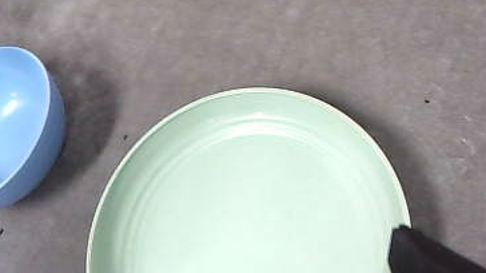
Q: lateral offset of the plate at column 246, row 250 from the end effector's fingertips. Answer in centimetres. Just the number. Positive means right.
Answer: 5
Range to the plate at column 246, row 250? Answer in centimetres. Just the number.
Answer: 37
Should the arm shift up or down, in the image from its camera, to be aimed at the plate at column 246, row 250?
Answer: down
